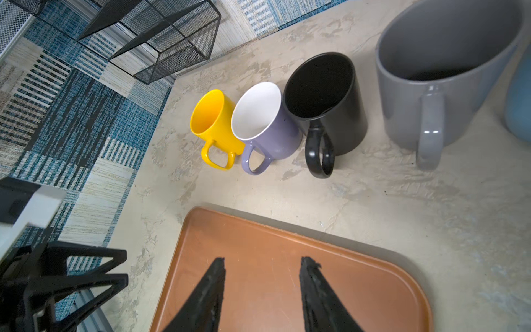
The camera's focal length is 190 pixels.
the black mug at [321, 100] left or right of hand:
right
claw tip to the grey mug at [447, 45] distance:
24 cm
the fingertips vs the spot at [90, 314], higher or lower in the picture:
higher
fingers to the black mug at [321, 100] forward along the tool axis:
22 cm
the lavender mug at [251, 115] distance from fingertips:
25 cm
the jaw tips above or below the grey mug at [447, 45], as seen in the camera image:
below
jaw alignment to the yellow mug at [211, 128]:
8 cm left, 0 cm up
